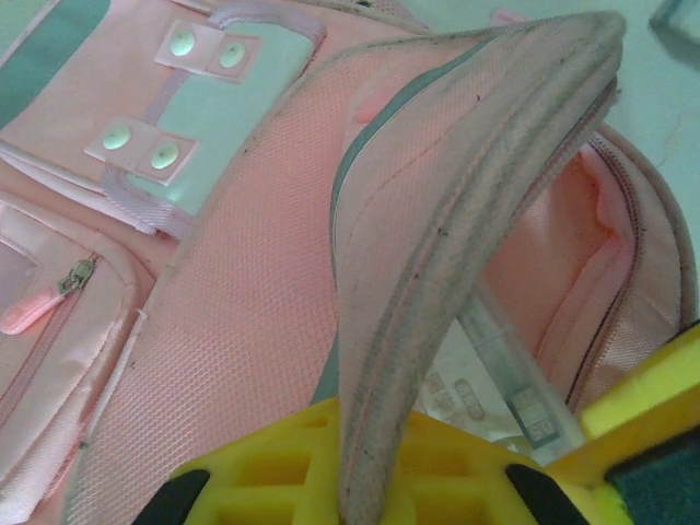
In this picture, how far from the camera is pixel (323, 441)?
7.2cm
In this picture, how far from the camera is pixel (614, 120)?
31.2cm
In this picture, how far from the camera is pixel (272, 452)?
7.0cm
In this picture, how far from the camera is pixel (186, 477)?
6.1cm
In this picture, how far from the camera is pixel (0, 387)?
16.4cm
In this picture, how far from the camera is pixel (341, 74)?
17.1cm
